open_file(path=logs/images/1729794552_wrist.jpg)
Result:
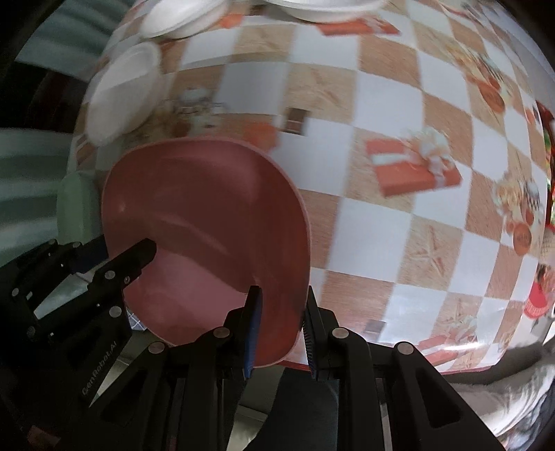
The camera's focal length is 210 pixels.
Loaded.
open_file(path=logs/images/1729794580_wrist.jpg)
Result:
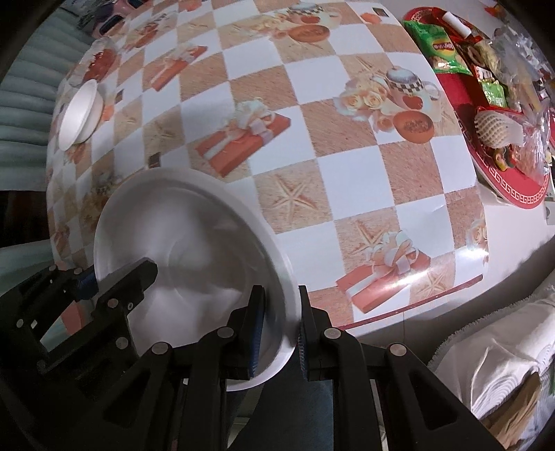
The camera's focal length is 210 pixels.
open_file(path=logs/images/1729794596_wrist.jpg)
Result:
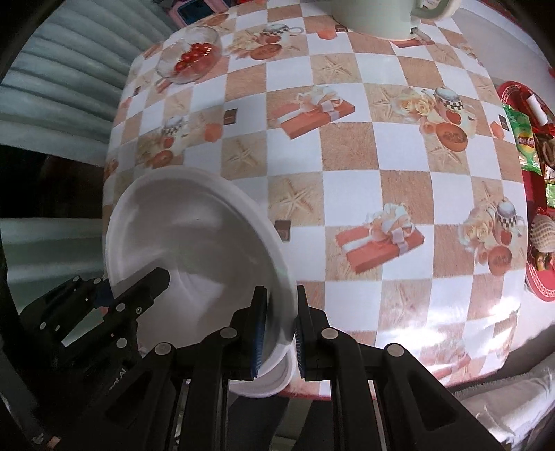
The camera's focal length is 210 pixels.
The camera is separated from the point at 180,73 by 22.9 cm.
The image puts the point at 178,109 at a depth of 27.2 cm.
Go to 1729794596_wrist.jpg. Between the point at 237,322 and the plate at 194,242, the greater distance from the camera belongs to the plate at 194,242.
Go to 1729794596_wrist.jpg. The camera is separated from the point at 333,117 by 21.0 cm.
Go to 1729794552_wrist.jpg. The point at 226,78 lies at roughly 16.6 cm from the camera.
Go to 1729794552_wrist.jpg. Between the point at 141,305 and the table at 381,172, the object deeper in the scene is the table at 381,172.
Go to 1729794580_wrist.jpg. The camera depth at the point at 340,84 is 17.0 cm.
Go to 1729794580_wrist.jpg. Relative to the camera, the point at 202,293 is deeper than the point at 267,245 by 5.6 cm.
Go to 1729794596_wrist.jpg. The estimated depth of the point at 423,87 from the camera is 17.3 cm.
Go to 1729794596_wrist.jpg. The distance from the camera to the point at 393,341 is 19.8 cm.
